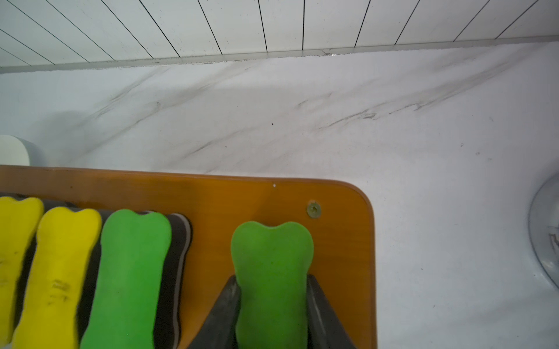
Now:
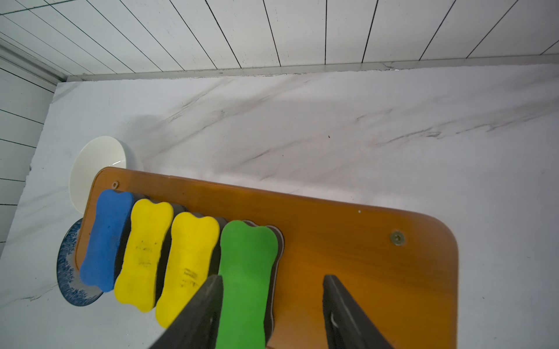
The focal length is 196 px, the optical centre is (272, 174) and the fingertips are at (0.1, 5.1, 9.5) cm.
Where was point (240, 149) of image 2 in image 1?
[179, 143]
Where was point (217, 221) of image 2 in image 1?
[99, 213]
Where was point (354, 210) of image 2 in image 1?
[268, 185]
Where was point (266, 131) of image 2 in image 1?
[207, 121]
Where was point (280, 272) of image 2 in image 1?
[188, 267]
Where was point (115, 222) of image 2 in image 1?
out of view
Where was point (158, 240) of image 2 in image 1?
[20, 248]
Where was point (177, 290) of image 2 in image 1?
[42, 310]
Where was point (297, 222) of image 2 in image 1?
[207, 206]
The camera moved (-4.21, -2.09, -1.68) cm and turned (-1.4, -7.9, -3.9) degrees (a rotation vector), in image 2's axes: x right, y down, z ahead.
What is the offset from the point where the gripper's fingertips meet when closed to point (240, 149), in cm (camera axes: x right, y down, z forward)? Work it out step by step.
Same point in image 1: (179, 143)
Lens distortion: small
With the camera's turn undone = (179, 143) rotated by (1.4, 7.9, 3.9) degrees = (212, 135)
Disparity in x = 212 - 240 = -28 px
Pixels from centre = 212 - 272 = -60 px
Depth = (focal length * move right - pixels from centre * move ahead) / disparity = (196 * (-4.21) - (-60) * (-1.68)) / (-28) = (-825.16 - 100.8) / (-28) = -925.96 / (-28) = 33.1 cm
Right of the camera ~ -5.3 cm
Down from the camera ~ -4.0 cm
From the fingertips = (right, down, depth) - fingertips = (-5.3, -4.0, 33.1) - (0.1, 5.1, 9.5) = (-5.4, -9.1, 23.6) cm
Between the fingers? no
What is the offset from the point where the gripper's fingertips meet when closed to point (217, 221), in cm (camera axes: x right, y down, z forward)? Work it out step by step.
Same point in image 1: (99, 213)
Lens distortion: small
With the camera's turn undone = (99, 213) rotated by (1.4, 7.9, 3.9) degrees = (141, 195)
Disparity in x = 141 - 217 = -76 px
Pixels from centre = 141 - 272 = -131 px
Depth = (focal length * move right - pixels from centre * move ahead) / disparity = (196 * (-4.21) - (-131) * (-1.68)) / (-76) = (-825.16 - 220.08) / (-76) = -1045.24 / (-76) = 13.8 cm
Right of the camera ~ -3.9 cm
Down from the camera ~ 3.1 cm
From the fingertips = (right, down, depth) - fingertips = (-3.9, 3.1, 13.8) - (0.1, 5.1, 9.5) = (-4.0, -2.0, 4.3) cm
Between the fingers? no
